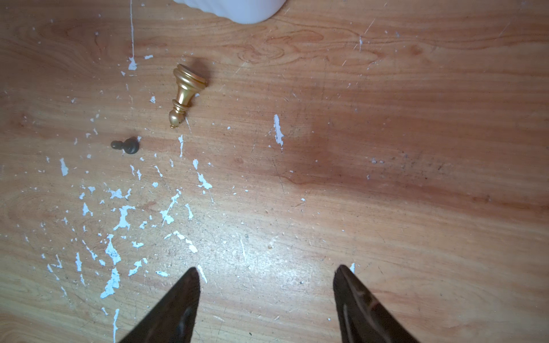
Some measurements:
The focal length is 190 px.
Query: If the photo were flipped upside down, which of the gold pawn at 191,83 or the dark pawn at 130,145 would end up nearer the top edge?
A) the dark pawn
B) the gold pawn
Result: A
Query: If the photo is trimmed a little at a time from the top, which of the dark pawn at 130,145 or the gold pawn at 191,83 gets cut off first?
A) the gold pawn
B) the dark pawn
Result: A
